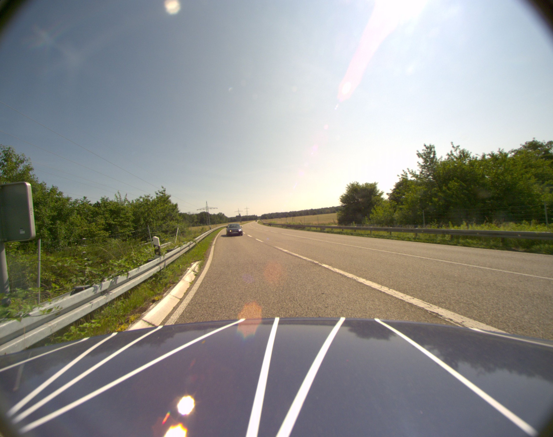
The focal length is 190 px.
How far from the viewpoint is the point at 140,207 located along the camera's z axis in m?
17.6

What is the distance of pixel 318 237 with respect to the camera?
1879 cm

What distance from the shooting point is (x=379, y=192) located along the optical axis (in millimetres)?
30216

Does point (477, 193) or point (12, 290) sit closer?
point (12, 290)

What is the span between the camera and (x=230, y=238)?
19496 millimetres

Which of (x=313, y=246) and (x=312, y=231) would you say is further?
(x=312, y=231)

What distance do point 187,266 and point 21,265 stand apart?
4.55 meters

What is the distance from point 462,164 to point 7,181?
31289mm

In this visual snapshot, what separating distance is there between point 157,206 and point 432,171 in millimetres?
30162

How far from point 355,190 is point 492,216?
17.1 metres

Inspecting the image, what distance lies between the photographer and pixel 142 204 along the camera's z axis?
17719mm

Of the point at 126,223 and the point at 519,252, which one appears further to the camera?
the point at 126,223

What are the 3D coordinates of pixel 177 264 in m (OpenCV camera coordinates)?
(-3.44, 1.50, 6.68)

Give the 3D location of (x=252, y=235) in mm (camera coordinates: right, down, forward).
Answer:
(-2928, 1731, 22963)

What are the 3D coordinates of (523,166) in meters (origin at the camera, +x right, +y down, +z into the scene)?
(22.42, -4.98, 17.73)

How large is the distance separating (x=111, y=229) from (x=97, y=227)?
1.76 m

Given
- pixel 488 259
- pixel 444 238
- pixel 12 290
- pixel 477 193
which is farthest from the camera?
pixel 477 193

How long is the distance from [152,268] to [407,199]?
2154 centimetres

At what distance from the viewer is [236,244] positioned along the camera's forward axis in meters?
14.3

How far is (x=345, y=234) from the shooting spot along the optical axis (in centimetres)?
1876

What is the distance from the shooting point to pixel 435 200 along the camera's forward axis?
15.9 meters

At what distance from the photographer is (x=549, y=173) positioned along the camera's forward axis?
55.4 ft

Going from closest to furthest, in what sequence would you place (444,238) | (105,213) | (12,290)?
1. (12,290)
2. (444,238)
3. (105,213)
